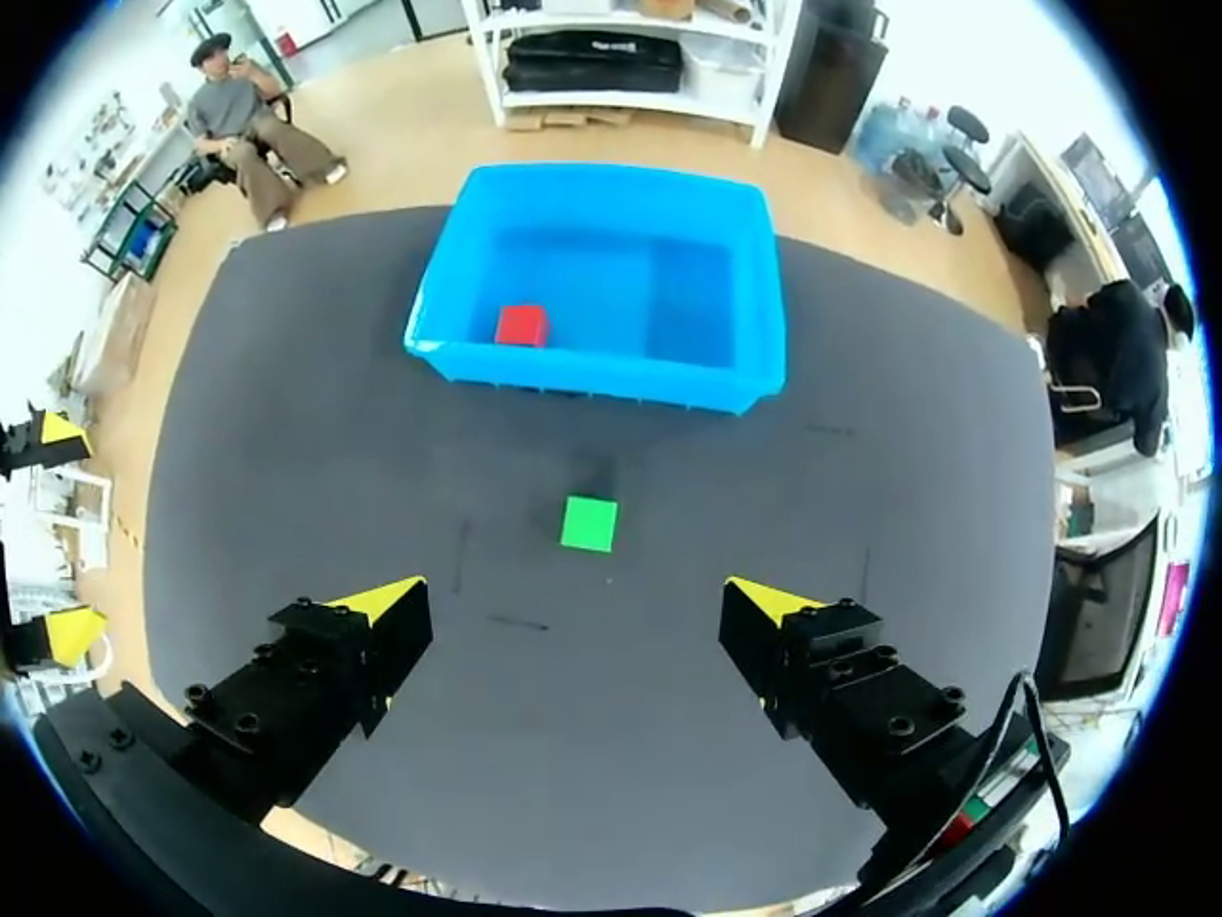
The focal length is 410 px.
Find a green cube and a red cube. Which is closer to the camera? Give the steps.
Green cube: at (589, 524), depth ≈ 23.8 cm
Red cube: at (524, 327), depth ≈ 26.3 cm
Compare the depths: 23.8 < 26.3
Closer: green cube
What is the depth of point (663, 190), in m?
0.255
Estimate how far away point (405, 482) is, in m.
0.276
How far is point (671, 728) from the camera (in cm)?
23.0
